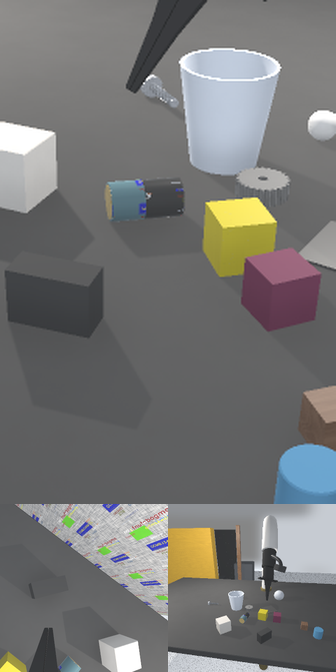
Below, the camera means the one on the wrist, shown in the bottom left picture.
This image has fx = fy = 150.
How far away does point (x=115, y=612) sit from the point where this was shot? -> 352 millimeters
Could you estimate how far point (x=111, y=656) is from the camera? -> 293 millimeters
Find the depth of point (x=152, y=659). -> 393 millimeters
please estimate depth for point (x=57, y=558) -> 297 millimeters
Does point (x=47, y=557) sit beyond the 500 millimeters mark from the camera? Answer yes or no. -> No
